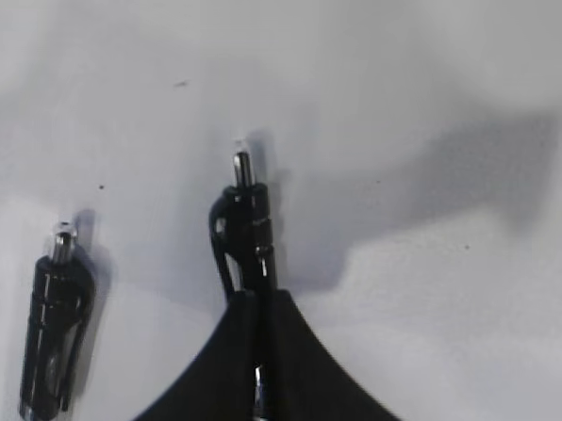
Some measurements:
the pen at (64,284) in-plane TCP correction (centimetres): left: 5; up: 0
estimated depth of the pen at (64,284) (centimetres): 12
